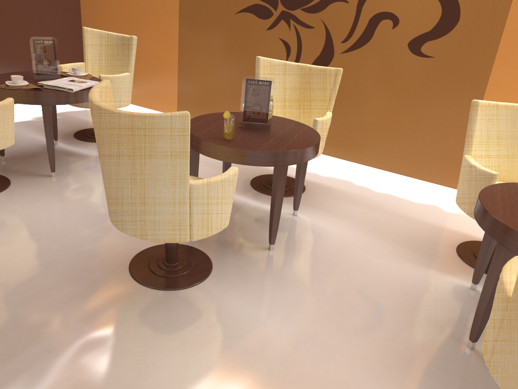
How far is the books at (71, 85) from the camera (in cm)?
356.1
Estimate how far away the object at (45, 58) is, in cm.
364.4
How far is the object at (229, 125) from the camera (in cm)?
265.8
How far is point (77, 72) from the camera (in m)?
3.890
